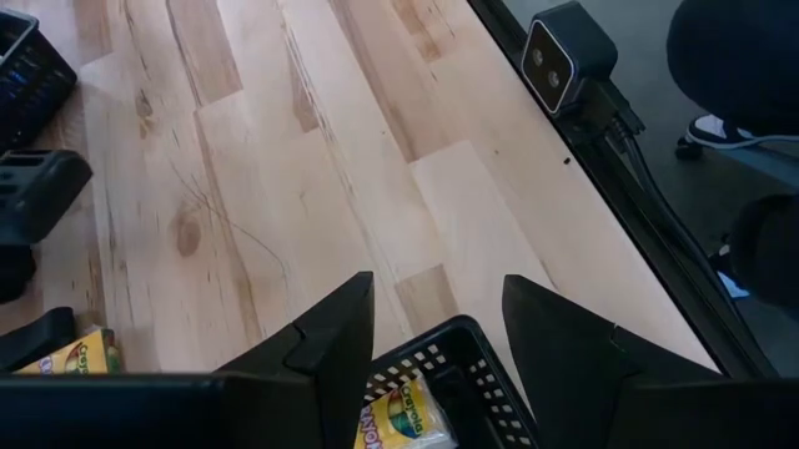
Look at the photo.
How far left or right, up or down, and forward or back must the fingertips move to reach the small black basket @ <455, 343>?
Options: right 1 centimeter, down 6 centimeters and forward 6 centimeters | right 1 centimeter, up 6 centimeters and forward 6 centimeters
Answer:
right 1 centimeter, down 6 centimeters and forward 6 centimeters
